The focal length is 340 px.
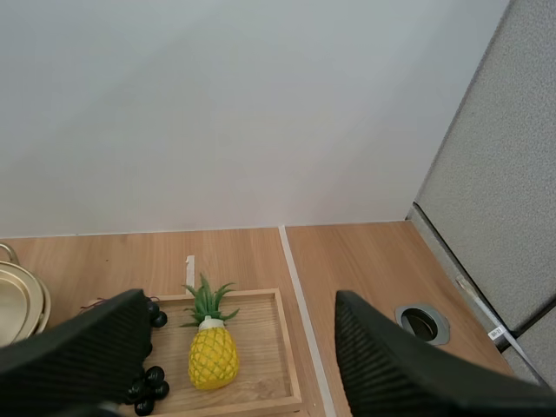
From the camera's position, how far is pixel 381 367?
74mm

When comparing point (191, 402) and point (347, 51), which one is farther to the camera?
point (347, 51)

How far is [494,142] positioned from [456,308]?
0.260 m

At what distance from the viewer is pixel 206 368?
36.4cm

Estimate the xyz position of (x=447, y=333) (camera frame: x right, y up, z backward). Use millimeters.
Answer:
(248, -179, -494)

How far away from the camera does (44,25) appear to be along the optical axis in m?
0.355

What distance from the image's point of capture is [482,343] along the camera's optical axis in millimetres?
490

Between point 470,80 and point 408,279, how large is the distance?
0.323 meters

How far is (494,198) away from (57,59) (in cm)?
59.2

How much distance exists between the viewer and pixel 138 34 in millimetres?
376

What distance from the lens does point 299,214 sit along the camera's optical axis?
62.0 centimetres

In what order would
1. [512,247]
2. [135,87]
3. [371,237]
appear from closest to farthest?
[135,87] < [512,247] < [371,237]

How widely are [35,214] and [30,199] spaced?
3.1 cm

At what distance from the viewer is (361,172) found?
1.900 feet

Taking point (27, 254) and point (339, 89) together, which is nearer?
point (339, 89)

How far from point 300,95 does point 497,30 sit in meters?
0.276

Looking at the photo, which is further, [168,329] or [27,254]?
[27,254]

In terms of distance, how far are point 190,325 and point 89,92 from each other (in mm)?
314

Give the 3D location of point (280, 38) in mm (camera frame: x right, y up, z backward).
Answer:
(0, 210, -405)

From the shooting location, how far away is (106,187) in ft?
1.666

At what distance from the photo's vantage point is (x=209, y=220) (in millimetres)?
592

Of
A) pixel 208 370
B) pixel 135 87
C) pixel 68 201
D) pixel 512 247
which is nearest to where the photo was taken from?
pixel 208 370

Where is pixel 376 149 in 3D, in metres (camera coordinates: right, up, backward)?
(0.158, 0.102, -0.553)
